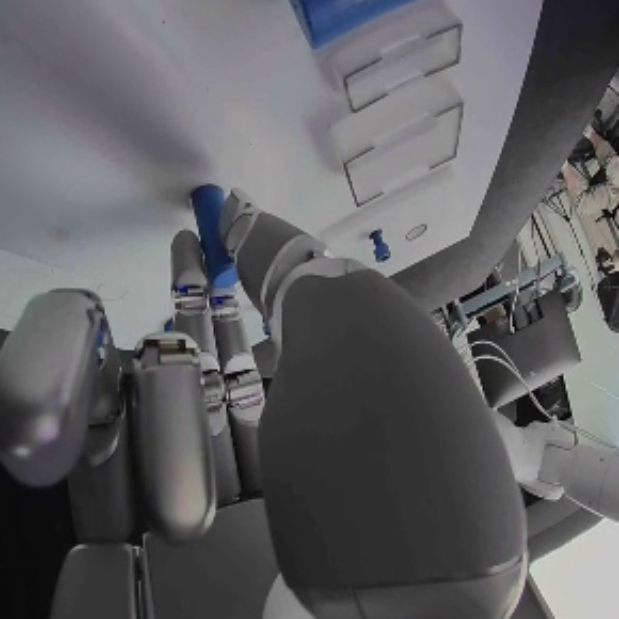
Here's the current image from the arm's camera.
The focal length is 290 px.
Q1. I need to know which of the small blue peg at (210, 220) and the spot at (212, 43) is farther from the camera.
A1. the small blue peg at (210, 220)

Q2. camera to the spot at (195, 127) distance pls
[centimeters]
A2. 10.7 cm

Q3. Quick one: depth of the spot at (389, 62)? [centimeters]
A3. 10.1 cm

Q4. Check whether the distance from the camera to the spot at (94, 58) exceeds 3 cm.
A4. yes

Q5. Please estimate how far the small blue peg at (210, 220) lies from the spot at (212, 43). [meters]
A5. 0.062 m

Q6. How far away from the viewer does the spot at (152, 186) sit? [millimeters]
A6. 122 mm

